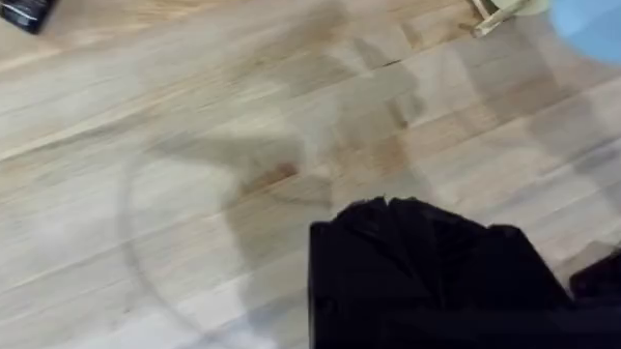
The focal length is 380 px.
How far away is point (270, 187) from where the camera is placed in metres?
0.473

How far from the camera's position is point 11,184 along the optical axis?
1.355ft

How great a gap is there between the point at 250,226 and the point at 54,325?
24.7 cm

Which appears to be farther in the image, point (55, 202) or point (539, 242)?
point (539, 242)

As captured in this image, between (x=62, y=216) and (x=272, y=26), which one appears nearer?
(x=62, y=216)

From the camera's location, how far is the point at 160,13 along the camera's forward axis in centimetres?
44.7

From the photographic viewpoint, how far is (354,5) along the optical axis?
49.9cm

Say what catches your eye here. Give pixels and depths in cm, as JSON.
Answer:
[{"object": "dish rack", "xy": [490, 8], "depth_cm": 53.7}]

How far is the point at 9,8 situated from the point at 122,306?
351mm

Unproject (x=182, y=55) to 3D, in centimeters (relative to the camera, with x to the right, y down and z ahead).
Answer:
(-15.4, -14.3, 45.2)

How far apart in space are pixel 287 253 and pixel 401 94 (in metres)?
0.259

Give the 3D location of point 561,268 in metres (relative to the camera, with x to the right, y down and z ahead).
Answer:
(0.366, 0.138, 0.558)

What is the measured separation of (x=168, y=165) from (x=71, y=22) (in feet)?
0.638

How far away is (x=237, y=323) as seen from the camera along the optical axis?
18.22 inches

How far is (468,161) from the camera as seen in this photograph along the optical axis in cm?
53.1

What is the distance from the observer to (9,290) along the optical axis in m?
0.412

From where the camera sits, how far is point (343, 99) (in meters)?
0.494
